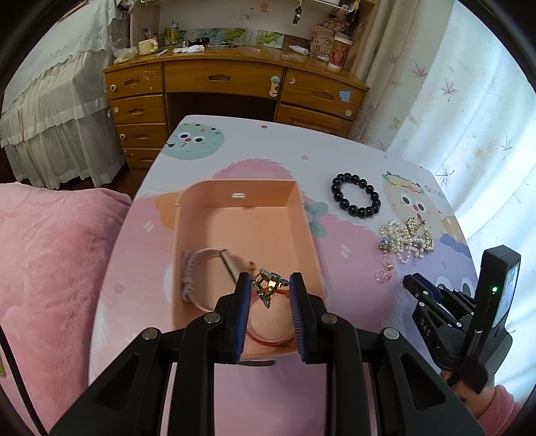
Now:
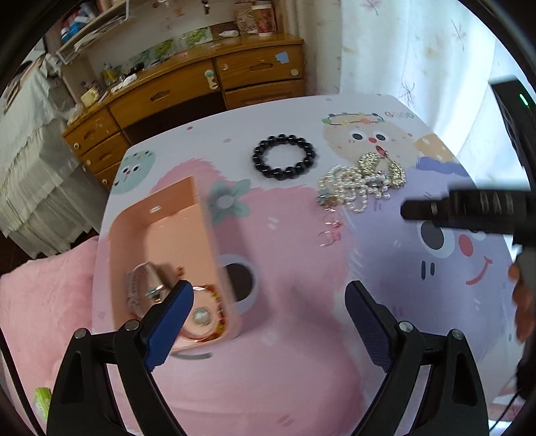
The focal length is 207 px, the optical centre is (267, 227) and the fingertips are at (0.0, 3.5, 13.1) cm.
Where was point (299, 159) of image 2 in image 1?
[368, 204]
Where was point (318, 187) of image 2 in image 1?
[379, 233]
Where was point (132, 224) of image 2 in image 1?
[202, 200]
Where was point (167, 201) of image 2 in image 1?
[254, 192]
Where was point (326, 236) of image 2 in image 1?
[382, 275]
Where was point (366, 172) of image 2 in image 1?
[412, 233]
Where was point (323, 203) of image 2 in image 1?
[384, 248]
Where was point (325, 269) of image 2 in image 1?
[378, 301]
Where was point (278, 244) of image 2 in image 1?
[348, 271]
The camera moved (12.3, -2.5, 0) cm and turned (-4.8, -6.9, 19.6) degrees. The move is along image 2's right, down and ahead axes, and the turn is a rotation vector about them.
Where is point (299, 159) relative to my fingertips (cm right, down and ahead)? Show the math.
In image 1: (368, 204)
Lens distortion: too large to triangulate
Depth ≈ 28.1 cm
Right of the camera ≈ 4.6 cm
Down from the camera ≈ -9.7 cm
Offset = (right, down, depth) - fingertips = (4.6, -9.7, 28.1) - (0.0, 3.5, 13.1) = (4.6, -13.2, 15.0) cm
Between the fingers? no
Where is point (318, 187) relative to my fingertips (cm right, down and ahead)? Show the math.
In image 1: (379, 233)
Lens distortion: too large to triangulate
Depth ≈ 25.4 cm
Right of the camera ≈ 6.5 cm
Down from the camera ≈ -5.1 cm
Offset = (right, down, depth) - fingertips = (6.5, -5.1, 25.4) - (0.0, 3.5, 13.1) = (6.5, -8.6, 12.3) cm
Between the fingers? no
